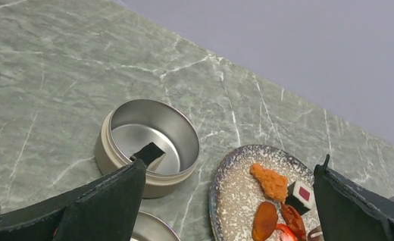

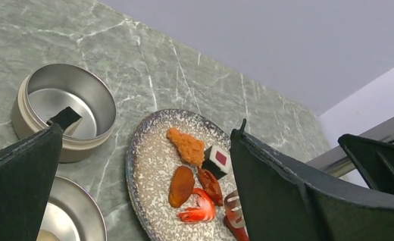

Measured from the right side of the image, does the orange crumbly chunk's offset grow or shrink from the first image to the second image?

Grow.

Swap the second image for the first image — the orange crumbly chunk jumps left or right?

Right.

